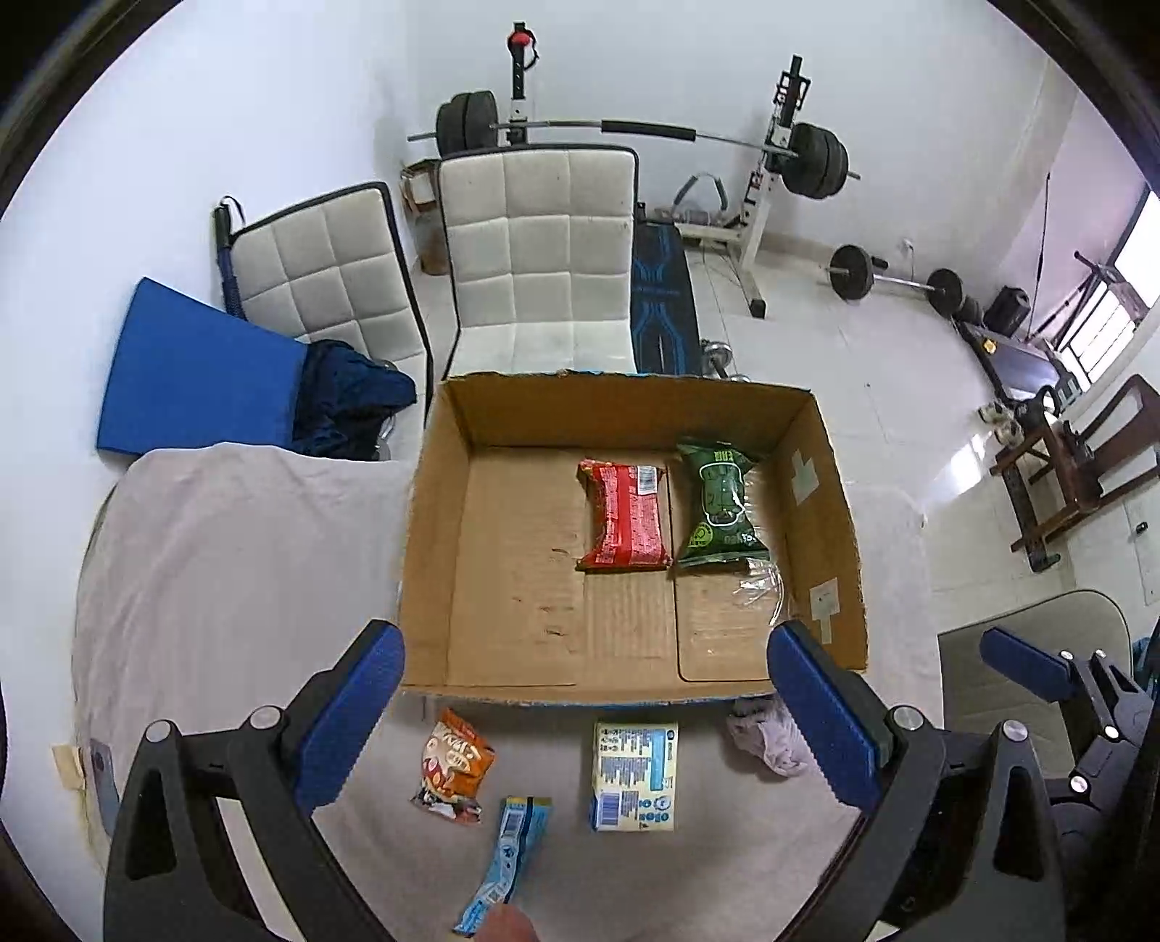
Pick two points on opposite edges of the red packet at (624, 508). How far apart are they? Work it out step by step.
Actual span ~ 10.2 cm
Edges: (624, 464), (624, 572)
Apparent span = 572 - 464 = 108 px
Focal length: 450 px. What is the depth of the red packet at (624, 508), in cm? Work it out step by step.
Depth = focal length * actual span / apparent span = 450 * 10.2 / 108 = 42.5 cm
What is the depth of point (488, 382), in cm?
37.5
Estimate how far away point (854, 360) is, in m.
1.545
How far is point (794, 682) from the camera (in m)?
0.096
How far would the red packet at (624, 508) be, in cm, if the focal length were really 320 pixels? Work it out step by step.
Depth = focal length * actual span / apparent span = 320 * 10.2 / 108 = 30.2 cm
